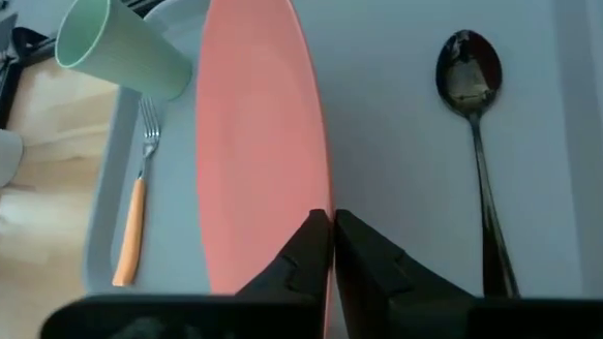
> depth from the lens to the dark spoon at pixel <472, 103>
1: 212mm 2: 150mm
1
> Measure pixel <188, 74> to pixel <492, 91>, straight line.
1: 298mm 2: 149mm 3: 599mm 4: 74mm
1
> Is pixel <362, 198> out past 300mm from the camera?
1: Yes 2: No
2
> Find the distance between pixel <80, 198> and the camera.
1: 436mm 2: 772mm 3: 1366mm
1
